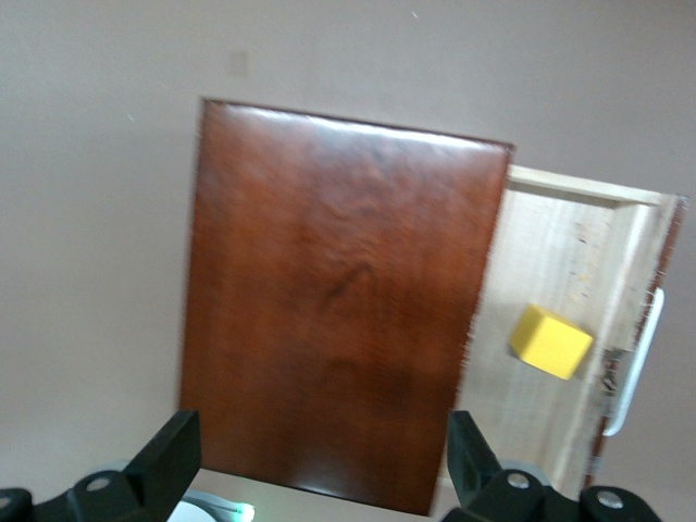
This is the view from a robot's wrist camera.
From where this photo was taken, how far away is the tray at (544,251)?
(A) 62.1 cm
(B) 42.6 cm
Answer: B
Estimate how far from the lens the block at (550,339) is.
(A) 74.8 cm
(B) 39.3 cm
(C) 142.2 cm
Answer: B
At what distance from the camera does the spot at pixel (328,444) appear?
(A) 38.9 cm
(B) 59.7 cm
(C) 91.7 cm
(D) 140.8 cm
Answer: A
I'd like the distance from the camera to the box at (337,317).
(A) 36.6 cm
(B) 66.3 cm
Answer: A
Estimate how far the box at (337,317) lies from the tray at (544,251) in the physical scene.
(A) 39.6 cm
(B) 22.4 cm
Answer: B
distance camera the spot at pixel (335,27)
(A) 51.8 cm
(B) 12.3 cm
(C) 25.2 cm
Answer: A
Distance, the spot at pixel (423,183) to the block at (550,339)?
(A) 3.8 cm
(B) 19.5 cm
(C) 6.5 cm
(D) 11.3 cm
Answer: B
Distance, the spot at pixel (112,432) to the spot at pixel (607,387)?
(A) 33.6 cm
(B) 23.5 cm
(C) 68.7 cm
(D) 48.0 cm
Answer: C
